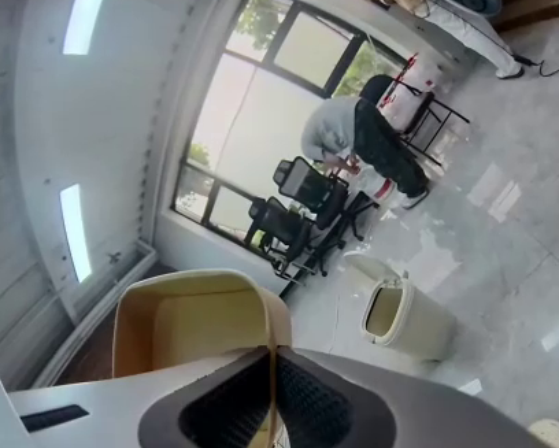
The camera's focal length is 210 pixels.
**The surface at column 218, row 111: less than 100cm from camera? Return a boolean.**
false

